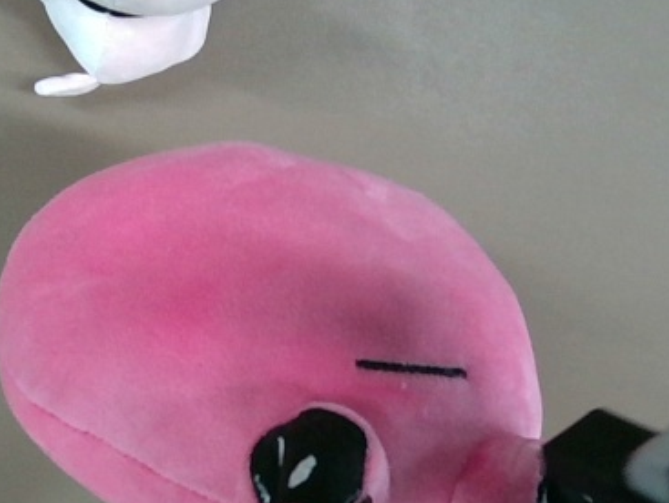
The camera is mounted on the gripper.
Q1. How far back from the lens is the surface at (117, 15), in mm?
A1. Close to 357 mm.

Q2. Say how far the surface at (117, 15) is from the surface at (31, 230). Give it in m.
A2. ~0.198 m

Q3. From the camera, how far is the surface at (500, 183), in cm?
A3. 53.2 cm, roughly.

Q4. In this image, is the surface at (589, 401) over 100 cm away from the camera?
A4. No.

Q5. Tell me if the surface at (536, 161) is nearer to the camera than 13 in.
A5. No.

